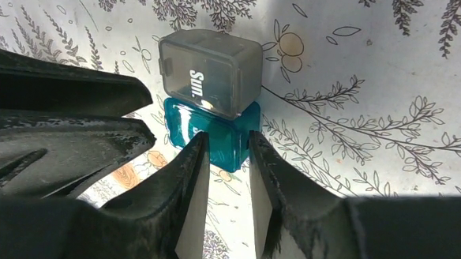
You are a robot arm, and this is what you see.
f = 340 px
**Question:** How far to the left or right of where the gripper is pointing is the teal container near (189, 121)?
**Answer:** Left 0.7 inches.

**Question:** Can you tell me the distance from the gripper's fingers to the grey container near (210, 61)?
A: 1.5 inches
B: 0.8 inches
**Answer:** A

**Question:** Along the approach direction, how far is the teal container near (189, 121) past the fingertips?
**Answer:** 0.2 inches.

